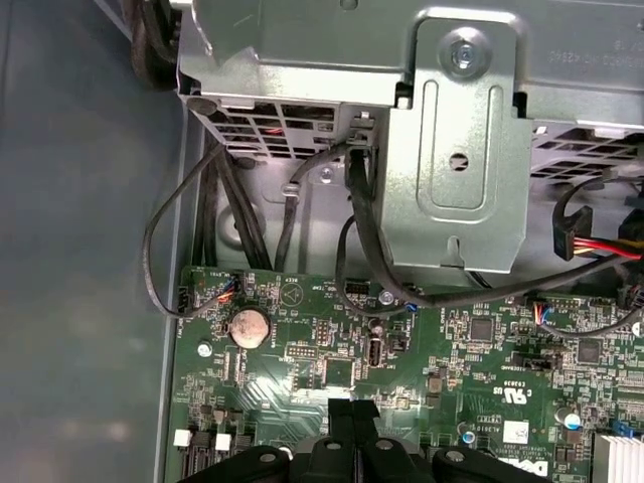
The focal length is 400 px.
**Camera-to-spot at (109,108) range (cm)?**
14.0 cm

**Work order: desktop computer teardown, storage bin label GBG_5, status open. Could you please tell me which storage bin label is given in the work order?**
GBG_5

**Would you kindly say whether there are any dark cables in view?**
Yes, several dark cables are in view.

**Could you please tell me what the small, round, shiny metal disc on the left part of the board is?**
A coin cell battery

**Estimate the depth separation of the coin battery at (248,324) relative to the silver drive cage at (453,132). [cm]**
7.5 cm

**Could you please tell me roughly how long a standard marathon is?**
A standard marathon is about 42.2 kilometres long.

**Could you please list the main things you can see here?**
I can see a green circuit board, a coin battery, dark cables, a silver metal bracket and casing, and part of a black gripper.

